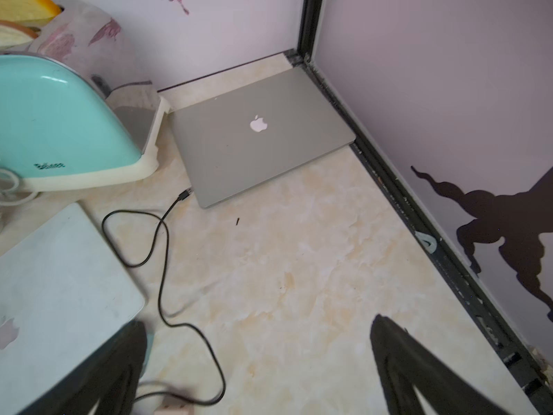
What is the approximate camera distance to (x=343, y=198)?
40.9cm

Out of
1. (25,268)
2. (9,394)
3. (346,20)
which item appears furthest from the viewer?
(346,20)

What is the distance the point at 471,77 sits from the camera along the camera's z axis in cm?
31.6

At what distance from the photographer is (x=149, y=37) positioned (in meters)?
0.423

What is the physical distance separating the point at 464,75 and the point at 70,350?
615 mm

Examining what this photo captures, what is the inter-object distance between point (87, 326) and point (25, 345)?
7.9cm

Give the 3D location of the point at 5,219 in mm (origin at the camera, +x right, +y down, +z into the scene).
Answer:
(-459, 20, 357)

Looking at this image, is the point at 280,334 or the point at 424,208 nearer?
the point at 280,334

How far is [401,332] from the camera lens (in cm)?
8.5

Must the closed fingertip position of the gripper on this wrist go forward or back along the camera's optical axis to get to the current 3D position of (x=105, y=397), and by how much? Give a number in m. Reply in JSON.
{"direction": "back", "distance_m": 0.022}

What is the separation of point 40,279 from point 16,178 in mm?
152

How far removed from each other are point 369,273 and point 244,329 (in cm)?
19.8

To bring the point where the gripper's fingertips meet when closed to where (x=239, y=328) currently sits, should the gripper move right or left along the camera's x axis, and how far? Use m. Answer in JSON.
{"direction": "left", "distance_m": 0.046}

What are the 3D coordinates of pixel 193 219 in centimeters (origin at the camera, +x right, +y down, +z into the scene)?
(-14.0, 1.8, 37.9)

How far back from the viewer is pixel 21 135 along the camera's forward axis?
0.279m

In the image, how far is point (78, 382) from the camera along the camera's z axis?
0.198ft

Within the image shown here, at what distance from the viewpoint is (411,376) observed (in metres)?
0.078

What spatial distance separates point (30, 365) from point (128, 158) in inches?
10.87

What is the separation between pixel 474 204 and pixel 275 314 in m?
0.330

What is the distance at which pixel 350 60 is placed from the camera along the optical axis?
0.488 metres

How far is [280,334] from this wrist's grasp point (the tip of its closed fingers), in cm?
25.2

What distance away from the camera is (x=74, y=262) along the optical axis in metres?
0.328

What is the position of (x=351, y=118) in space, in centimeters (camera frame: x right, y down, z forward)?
(15.6, -17.6, 50.5)

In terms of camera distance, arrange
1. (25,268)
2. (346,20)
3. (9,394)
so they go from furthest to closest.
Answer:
(346,20) > (25,268) > (9,394)

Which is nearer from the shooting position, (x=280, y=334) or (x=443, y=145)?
(x=280, y=334)

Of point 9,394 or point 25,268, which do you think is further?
point 25,268

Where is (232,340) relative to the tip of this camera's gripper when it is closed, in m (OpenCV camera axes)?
(-0.054, 0.118, 0.218)
